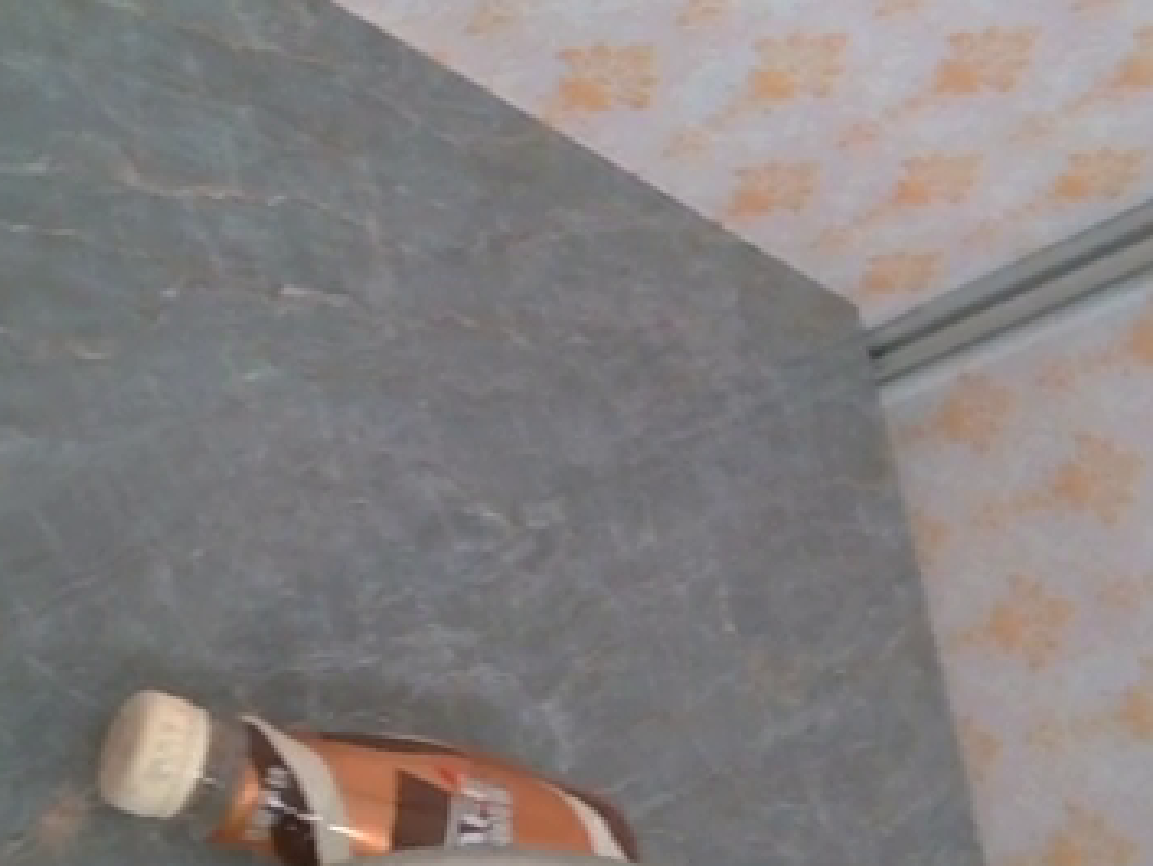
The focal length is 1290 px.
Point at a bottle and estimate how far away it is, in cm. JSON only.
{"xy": [308, 802], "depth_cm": 34.9}
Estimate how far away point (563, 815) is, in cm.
38.7
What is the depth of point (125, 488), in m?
0.386
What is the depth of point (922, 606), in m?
0.761
